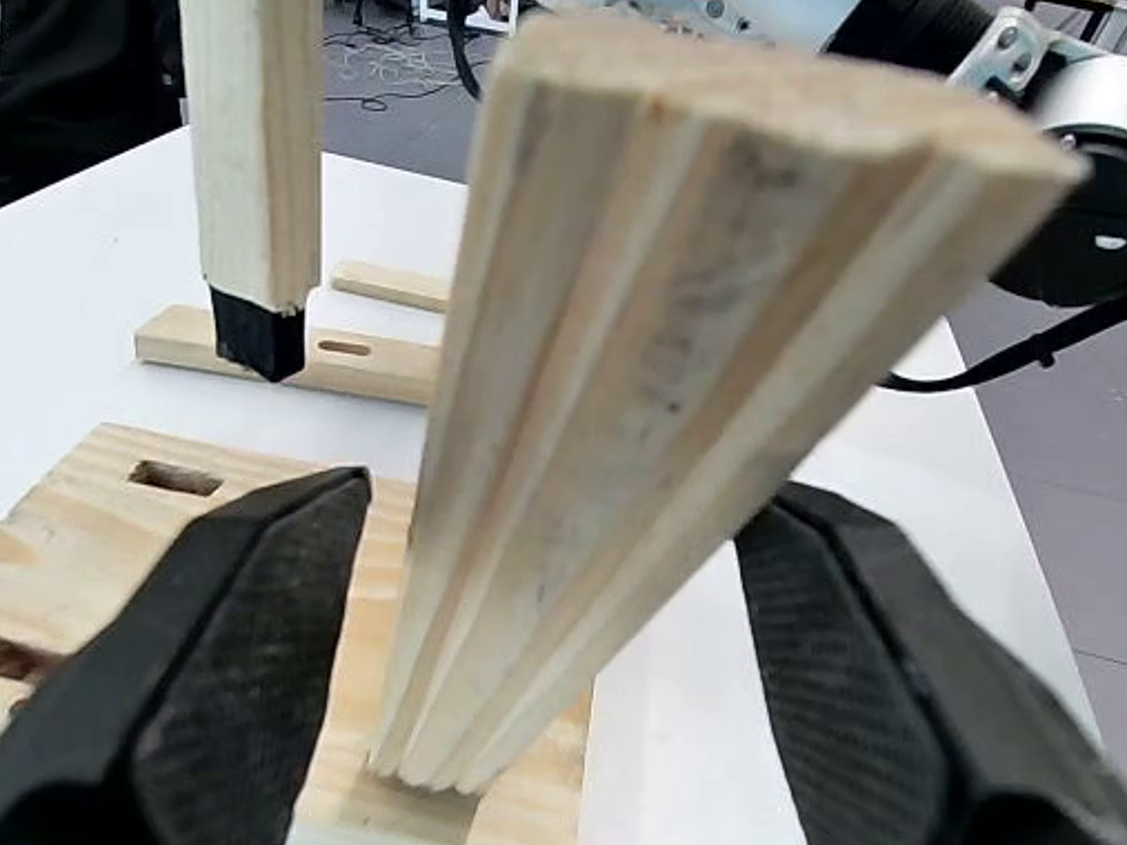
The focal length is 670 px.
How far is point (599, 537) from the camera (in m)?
0.081
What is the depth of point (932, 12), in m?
0.236
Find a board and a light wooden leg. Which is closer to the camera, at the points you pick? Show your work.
Board: at (56, 570), depth ≈ 24.7 cm
Light wooden leg: at (719, 232), depth ≈ 5.8 cm
Depths: 5.8 < 24.7
Closer: light wooden leg
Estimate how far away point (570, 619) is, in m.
0.098
